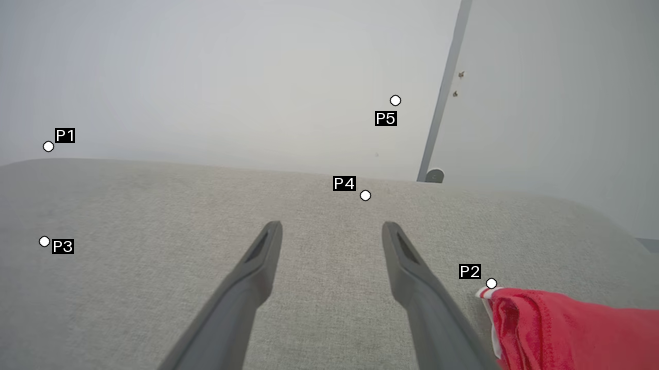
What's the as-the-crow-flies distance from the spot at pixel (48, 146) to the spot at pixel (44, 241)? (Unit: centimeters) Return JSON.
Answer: {"result_cm": 65.9}
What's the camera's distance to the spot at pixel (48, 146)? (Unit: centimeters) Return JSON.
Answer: {"result_cm": 68.2}
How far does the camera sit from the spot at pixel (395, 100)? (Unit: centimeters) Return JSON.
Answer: {"result_cm": 49.8}
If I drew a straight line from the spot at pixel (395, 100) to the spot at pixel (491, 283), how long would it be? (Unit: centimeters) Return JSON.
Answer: {"result_cm": 36.9}
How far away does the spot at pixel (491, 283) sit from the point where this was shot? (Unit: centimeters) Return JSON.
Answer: {"result_cm": 23.3}
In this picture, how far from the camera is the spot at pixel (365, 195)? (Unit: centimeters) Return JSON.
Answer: {"result_cm": 34.7}
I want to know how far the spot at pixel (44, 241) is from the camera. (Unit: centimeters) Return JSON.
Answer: {"result_cm": 26.2}
